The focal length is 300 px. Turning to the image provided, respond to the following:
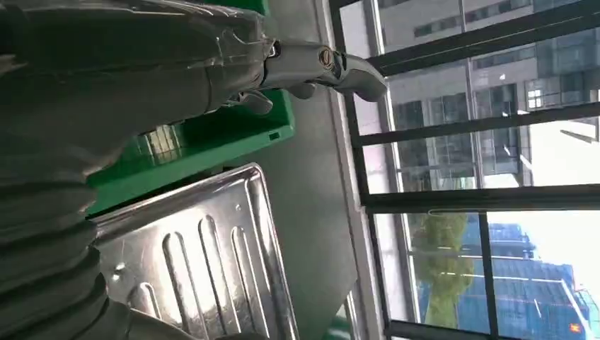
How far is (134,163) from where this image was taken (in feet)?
0.842

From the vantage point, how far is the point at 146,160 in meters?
0.262

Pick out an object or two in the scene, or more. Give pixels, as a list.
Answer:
- crate (212,138)

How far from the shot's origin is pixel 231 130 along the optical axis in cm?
36.1
